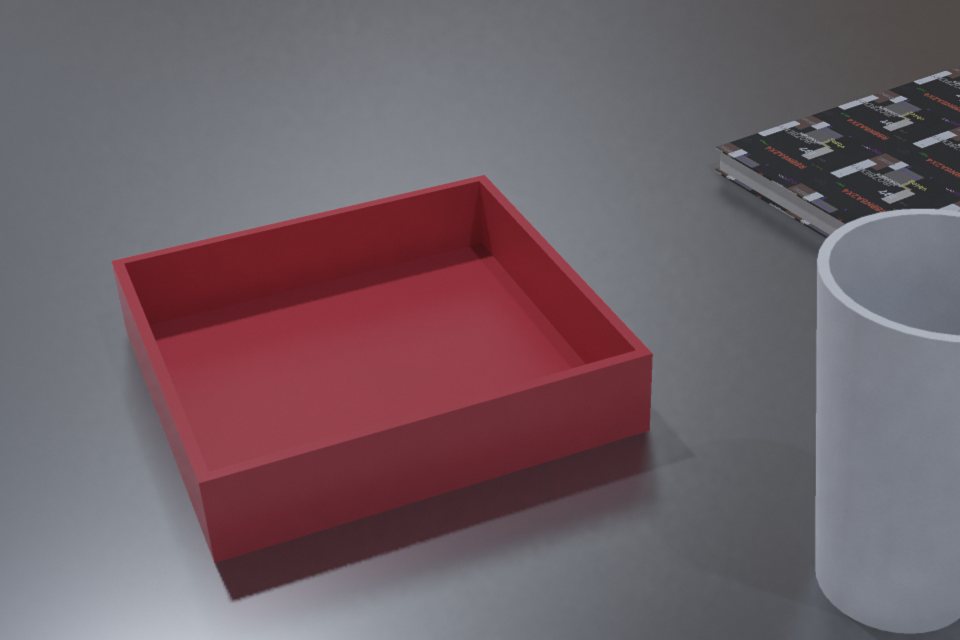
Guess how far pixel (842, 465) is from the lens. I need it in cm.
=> approx. 38.3 cm
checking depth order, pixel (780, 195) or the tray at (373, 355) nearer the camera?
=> the tray at (373, 355)
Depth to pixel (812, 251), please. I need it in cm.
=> approx. 58.7 cm
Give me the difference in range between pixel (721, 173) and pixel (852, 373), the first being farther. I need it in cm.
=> approx. 28.4 cm
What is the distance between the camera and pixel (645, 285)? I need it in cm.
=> approx. 56.9 cm
